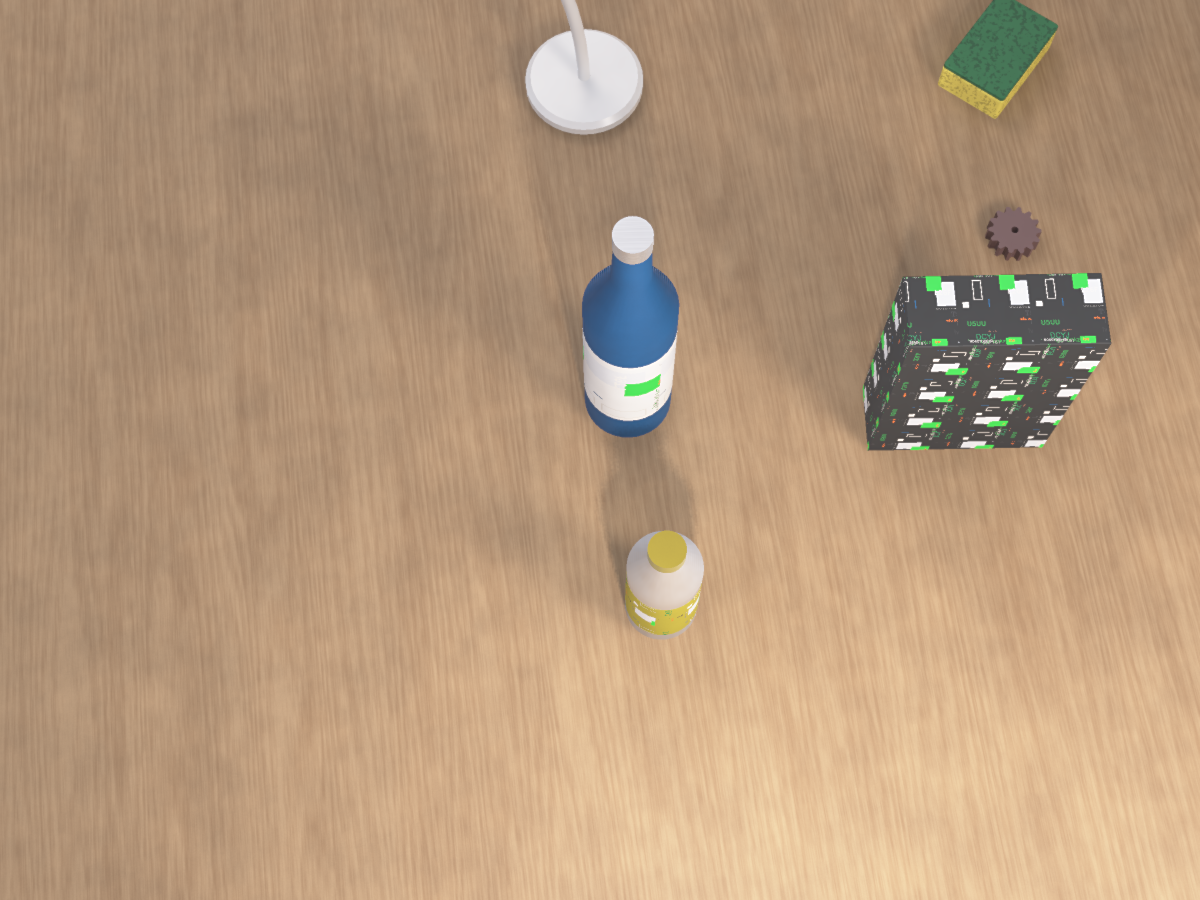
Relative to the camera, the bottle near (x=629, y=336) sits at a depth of 1.30 meters.
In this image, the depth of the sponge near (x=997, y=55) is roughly 1.58 meters.
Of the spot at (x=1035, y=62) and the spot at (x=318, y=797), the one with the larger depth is the spot at (x=1035, y=62).
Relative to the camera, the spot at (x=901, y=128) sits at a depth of 1.59 meters.
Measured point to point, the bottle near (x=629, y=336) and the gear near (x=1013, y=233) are 0.44 meters apart.
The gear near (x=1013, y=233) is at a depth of 1.53 meters.
